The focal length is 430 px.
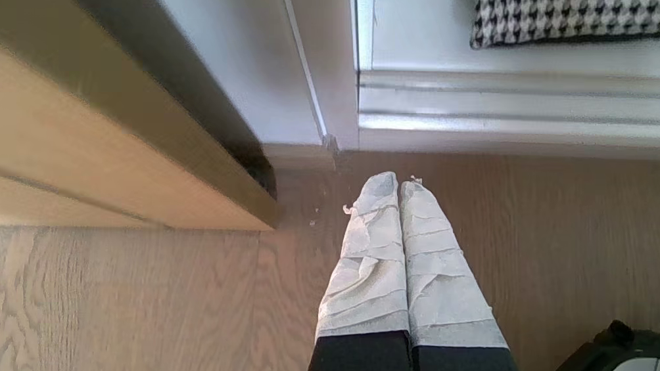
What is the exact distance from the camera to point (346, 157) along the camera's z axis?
0.698 metres

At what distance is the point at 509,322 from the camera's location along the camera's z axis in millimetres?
622

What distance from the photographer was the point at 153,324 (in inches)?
25.85

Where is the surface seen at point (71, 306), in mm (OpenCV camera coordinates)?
(-399, 187, 672)

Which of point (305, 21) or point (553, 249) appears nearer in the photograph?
point (305, 21)

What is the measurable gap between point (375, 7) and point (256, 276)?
449 mm

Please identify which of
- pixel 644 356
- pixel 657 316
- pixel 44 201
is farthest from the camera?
pixel 657 316

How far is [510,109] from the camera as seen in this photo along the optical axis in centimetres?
62.5

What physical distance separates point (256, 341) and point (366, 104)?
0.391 meters

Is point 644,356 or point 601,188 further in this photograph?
point 601,188

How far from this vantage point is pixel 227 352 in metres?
0.639

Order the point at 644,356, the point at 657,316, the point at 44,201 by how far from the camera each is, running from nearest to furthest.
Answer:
1. the point at 644,356
2. the point at 44,201
3. the point at 657,316

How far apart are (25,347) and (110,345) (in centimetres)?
13.1

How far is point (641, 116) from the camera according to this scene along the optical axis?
608mm

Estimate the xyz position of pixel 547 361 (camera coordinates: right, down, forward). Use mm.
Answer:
(323, 261, 603)

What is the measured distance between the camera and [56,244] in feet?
2.281

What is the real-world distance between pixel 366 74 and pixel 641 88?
16.21 inches

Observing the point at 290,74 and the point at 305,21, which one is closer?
the point at 305,21

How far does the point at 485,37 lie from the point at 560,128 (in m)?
0.177

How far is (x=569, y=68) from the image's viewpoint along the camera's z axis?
0.634 meters

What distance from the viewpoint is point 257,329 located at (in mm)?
643

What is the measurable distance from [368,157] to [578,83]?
0.336 m

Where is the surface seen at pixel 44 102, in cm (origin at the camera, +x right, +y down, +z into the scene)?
(-14.4, -4.2, 22.6)
